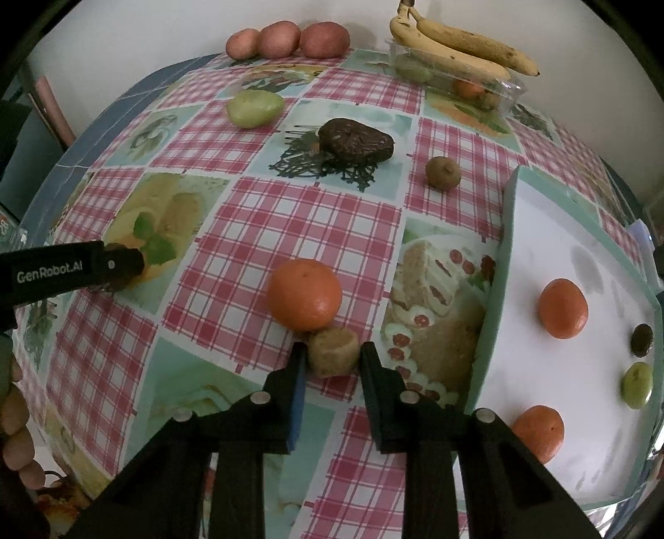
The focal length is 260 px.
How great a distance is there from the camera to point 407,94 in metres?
0.221

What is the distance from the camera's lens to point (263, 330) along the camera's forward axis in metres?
0.134

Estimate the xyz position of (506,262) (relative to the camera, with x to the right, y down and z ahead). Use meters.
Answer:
(0.098, -0.013, 0.117)

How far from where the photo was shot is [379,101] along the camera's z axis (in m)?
0.211

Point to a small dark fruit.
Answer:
[642,340]

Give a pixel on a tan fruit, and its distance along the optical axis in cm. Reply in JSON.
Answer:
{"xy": [333, 350], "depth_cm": 10.9}

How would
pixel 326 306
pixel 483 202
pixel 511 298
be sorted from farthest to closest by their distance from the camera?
1. pixel 483 202
2. pixel 511 298
3. pixel 326 306

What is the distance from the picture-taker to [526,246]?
15.0 centimetres

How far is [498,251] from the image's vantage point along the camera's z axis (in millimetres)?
151

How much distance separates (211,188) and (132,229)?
8.1cm

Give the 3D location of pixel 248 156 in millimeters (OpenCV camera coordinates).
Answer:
(-69, -108, 187)

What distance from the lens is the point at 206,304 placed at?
0.139 metres

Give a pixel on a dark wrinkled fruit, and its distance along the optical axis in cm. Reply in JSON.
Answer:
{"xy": [356, 140], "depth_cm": 15.7}

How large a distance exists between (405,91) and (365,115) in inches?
3.43

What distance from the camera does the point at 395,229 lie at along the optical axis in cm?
15.6

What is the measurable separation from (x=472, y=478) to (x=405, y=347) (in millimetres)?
88

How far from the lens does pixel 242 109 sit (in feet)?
0.574

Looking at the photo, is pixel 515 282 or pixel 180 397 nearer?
pixel 180 397

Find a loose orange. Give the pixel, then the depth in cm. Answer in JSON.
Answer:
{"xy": [304, 292], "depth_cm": 11.3}

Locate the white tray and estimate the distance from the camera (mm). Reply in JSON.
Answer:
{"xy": [535, 232], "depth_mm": 154}

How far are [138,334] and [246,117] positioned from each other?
0.638 feet

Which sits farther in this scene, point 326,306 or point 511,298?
point 511,298

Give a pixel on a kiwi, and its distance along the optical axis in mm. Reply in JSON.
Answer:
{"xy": [443, 173], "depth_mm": 154}
